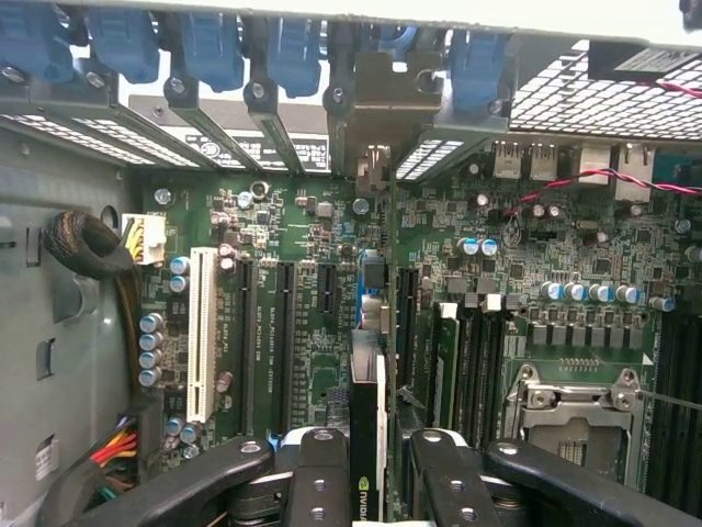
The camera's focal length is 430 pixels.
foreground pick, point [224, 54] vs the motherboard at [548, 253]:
point [224, 54]
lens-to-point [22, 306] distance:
14.8 centimeters
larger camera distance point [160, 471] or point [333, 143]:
point [160, 471]
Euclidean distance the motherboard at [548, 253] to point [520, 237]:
1.8 centimeters
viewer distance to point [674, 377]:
22.9 centimeters
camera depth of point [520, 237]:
22.3 centimeters
